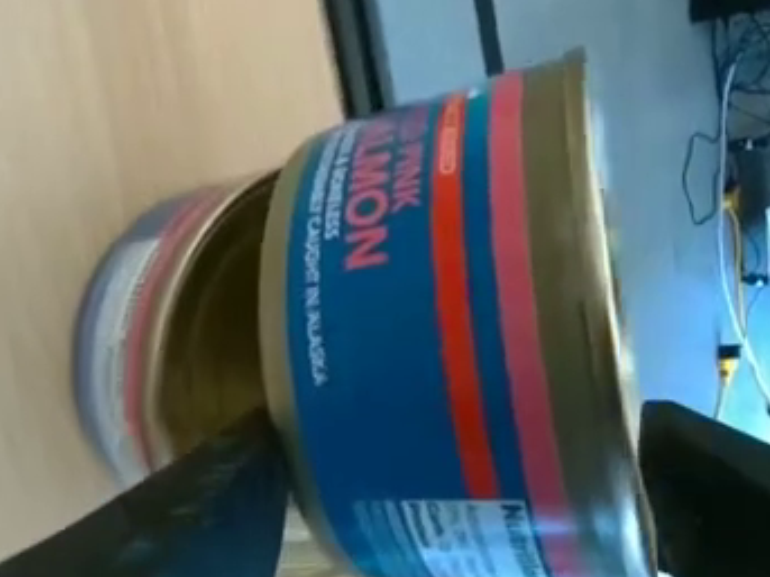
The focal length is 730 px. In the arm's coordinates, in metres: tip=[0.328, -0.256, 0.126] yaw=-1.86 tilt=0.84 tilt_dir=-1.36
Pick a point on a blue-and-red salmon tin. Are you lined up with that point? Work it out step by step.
Blue-and-red salmon tin: at (445, 344)
Where the gripper would land, going straight down: (455, 449)
Gap right in the image ≈ -0.016 m
Gap up in the image ≈ 0.016 m
Image right, in the arm's axes = (cos(yaw), sin(yaw)) = (cos(-1.86), sin(-1.86)) = (-0.285, -0.958)
Image up, in the arm's axes = (-sin(yaw), cos(yaw)) = (0.958, -0.285)
Move = gap right × image right + gap up × image up = -0.016 × (-0.285, -0.958) + 0.016 × (0.958, -0.285) = (0.020, 0.011) m
Goal = tip + move = (0.328, -0.256) + (0.020, 0.011) = (0.348, -0.245) m
Length of the move = √(0.020² + 0.011²) = 0.023 m
Lined up (within 0.02 m)? 0.023 ≥ 0.02, so no
